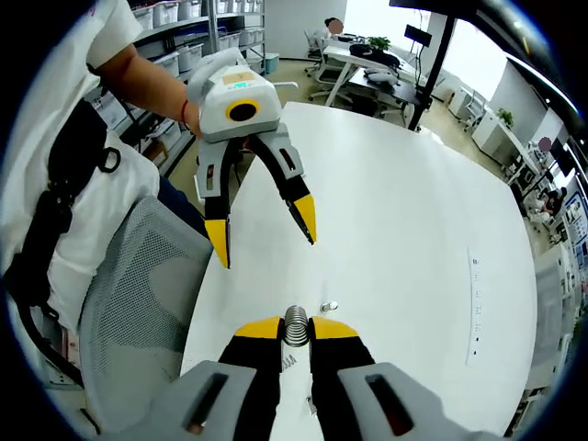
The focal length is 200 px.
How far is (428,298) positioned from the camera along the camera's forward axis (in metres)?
0.293

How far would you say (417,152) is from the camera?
0.495 meters

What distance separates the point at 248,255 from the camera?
321 millimetres

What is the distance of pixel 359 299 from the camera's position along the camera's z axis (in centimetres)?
29.3

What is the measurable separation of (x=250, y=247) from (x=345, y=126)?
1.487 feet

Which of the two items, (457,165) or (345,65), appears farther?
(345,65)

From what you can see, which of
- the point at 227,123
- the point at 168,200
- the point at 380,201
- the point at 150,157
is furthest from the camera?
the point at 150,157

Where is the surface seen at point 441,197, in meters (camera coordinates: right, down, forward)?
(0.387, -0.081, 0.412)

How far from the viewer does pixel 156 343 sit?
22.3cm

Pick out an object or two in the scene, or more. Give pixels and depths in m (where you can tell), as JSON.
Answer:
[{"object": "grey mesh chair", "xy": [138, 311]}, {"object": "spring", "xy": [295, 323], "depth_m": 0.105}]

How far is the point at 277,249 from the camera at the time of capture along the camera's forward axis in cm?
32.9

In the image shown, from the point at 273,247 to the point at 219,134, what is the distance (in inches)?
8.44

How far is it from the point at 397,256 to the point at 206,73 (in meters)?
0.394

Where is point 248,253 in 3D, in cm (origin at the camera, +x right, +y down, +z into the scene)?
(-8.4, 4.3, 32.3)

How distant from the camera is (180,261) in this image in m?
0.286

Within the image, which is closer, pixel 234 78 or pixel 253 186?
pixel 234 78

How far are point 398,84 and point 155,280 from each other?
1.067 metres

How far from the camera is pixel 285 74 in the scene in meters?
2.530
